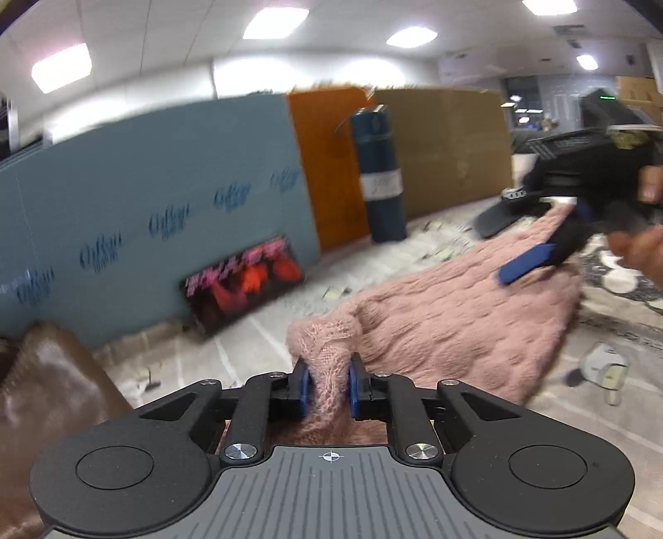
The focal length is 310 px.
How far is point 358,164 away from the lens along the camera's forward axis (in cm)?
46.1

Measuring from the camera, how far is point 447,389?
9.2cm

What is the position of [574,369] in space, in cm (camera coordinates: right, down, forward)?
(16.4, 5.6, 16.2)

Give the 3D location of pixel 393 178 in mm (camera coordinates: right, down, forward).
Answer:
(92, -170, 460)

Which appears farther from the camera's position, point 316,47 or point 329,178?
point 316,47

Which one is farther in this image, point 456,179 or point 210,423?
point 456,179

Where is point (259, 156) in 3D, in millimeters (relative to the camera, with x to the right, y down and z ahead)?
(-96, -167, 366)

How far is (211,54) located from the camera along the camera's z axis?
2.874 metres

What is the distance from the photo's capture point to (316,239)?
46.1 centimetres

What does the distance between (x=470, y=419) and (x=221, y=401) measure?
0.073 m

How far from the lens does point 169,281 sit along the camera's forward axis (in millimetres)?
308

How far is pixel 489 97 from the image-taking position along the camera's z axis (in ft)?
1.997

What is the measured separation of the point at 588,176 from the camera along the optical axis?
141mm

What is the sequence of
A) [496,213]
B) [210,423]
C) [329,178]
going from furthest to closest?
1. [329,178]
2. [496,213]
3. [210,423]

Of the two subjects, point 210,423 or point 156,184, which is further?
point 156,184

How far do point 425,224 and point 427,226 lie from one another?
2.0 centimetres

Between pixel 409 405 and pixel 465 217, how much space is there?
0.539m

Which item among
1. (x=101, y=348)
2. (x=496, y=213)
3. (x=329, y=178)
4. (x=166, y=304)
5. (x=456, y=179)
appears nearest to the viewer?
(x=496, y=213)

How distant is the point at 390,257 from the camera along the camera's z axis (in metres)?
0.431

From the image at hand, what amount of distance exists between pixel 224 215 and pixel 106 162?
0.157m

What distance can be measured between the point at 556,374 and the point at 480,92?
721 millimetres

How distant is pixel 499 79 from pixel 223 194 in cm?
659.3

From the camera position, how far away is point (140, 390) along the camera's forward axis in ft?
0.747
